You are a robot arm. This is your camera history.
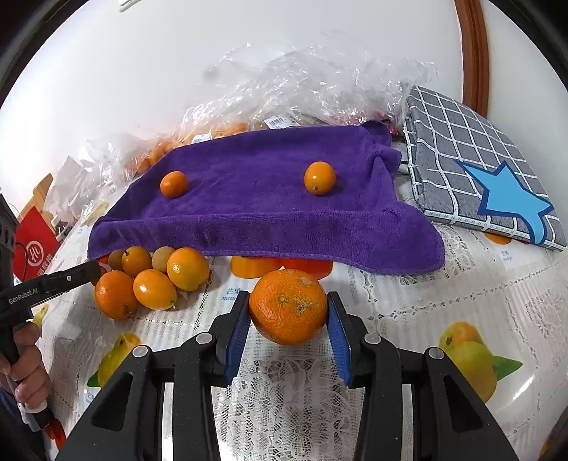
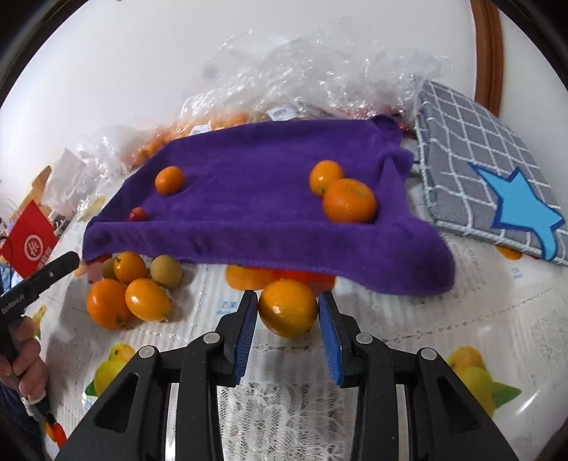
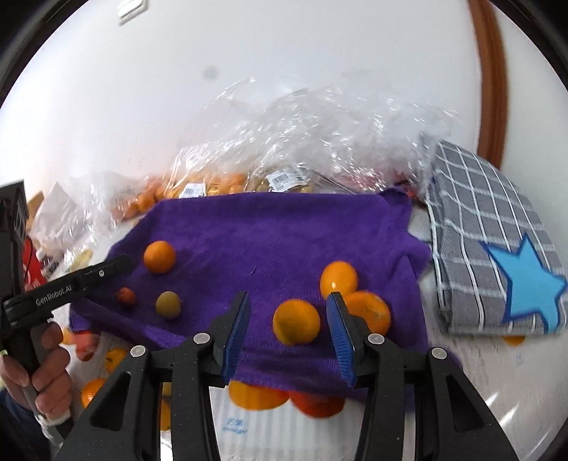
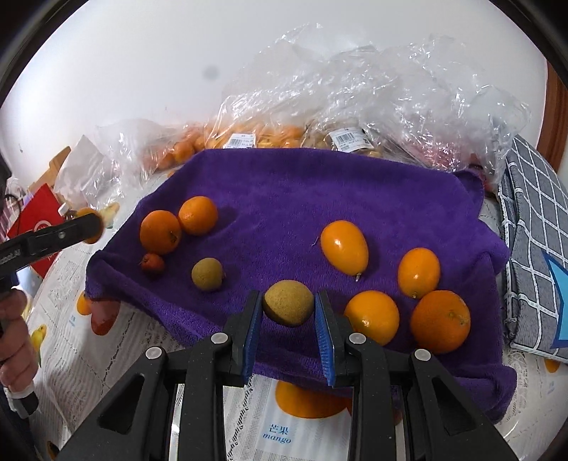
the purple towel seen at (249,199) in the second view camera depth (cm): 21.3
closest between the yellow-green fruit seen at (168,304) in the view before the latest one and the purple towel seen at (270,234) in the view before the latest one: yellow-green fruit
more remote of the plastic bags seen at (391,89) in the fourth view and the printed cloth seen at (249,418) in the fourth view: plastic bags
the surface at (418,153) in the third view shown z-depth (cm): 22.3
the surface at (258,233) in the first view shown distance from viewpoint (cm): 16.2
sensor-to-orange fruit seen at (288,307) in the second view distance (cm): 9.8
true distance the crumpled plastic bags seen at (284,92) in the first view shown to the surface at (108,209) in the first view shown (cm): 39.5
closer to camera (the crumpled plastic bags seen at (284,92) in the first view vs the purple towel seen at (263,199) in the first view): purple towel
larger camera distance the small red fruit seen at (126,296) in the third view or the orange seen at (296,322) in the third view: small red fruit
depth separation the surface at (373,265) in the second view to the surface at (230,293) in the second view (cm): 2.9
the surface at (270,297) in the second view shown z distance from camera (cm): 10.3
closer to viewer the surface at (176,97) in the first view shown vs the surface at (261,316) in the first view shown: surface at (261,316) in the first view shown
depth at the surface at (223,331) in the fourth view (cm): 8.3
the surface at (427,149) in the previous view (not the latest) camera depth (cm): 21.3
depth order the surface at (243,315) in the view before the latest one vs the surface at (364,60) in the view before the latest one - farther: surface at (364,60) in the view before the latest one
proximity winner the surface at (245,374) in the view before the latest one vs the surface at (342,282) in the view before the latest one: surface at (245,374) in the view before the latest one
